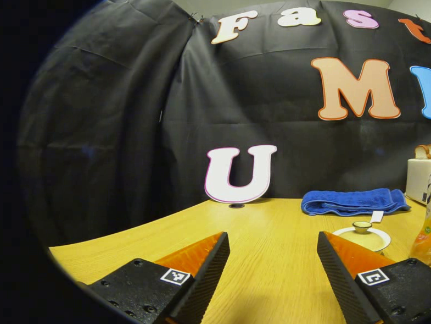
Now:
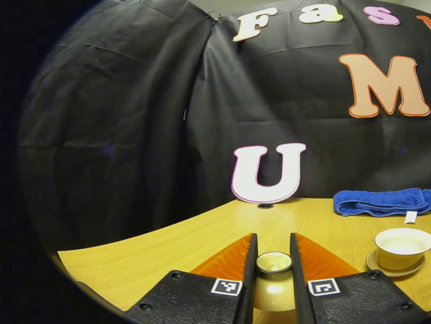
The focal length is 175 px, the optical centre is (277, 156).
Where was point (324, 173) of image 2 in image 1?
[294, 174]
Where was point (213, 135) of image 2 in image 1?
[187, 136]
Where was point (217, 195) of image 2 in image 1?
[190, 195]
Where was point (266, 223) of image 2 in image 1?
[236, 222]
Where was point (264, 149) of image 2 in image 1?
[236, 151]
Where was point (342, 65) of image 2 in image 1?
[314, 68]
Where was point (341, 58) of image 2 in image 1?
[313, 62]
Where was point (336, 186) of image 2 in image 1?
[307, 186]
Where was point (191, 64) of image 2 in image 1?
[169, 66]
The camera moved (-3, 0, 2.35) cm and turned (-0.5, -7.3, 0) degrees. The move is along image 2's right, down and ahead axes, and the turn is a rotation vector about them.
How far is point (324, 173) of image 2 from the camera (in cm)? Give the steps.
Same point in image 1: (294, 174)
Lens distortion: small
Without the rotation = (294, 174) rotated by (0.5, 7.3, 0) degrees = (317, 173)
Disparity in x = 317 - 324 = -7 px, too small to triangulate
Depth by eye: about 72.4 cm
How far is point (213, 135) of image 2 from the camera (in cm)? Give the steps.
Same point in image 1: (187, 136)
Lens distortion: too large to triangulate
Depth by eye: about 78.0 cm
